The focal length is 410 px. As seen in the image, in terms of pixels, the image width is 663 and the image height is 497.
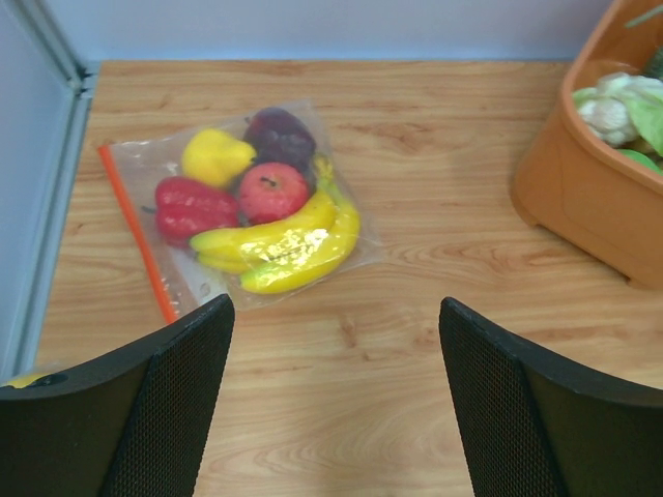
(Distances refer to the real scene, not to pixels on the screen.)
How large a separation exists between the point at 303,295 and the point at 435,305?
151 millimetres

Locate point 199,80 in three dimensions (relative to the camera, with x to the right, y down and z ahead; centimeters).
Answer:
(-20.0, -24.7, 57.8)

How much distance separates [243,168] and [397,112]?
25.5cm

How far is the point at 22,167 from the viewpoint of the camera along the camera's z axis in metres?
0.48

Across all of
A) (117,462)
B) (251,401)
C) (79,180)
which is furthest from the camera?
(79,180)

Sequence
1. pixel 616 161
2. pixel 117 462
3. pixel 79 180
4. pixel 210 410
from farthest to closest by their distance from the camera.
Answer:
pixel 79 180
pixel 616 161
pixel 210 410
pixel 117 462

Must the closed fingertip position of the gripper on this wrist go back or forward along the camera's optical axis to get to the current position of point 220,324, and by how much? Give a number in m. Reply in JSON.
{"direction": "back", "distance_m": 0.018}

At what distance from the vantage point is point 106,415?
0.221 ft

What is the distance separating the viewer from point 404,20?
581 mm

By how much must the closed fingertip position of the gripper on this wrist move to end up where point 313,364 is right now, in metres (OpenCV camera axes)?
(-0.025, 0.098, 0.274)

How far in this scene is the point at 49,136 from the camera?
0.54 m

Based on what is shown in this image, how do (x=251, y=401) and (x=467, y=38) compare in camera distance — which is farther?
(x=467, y=38)

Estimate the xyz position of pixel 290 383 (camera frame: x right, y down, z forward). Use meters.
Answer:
(-0.049, 0.135, 0.413)

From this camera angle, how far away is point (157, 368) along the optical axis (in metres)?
0.09

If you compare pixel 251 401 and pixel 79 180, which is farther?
pixel 79 180

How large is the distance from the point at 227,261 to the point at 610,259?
429 millimetres

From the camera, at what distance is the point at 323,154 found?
0.47 metres

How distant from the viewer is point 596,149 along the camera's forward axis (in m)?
0.36

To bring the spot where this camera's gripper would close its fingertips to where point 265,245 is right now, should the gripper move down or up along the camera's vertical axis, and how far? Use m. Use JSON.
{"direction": "up", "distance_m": 0.026}

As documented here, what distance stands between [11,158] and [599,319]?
70.9 centimetres

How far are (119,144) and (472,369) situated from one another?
0.48 metres

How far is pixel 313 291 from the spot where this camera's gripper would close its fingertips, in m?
0.31

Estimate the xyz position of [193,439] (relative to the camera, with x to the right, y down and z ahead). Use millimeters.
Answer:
(-39, 51, 108)

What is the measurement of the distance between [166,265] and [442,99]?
0.45 meters

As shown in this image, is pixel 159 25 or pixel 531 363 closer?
pixel 531 363

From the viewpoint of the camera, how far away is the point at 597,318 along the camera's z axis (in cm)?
46.7

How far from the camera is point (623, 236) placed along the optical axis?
0.42 meters
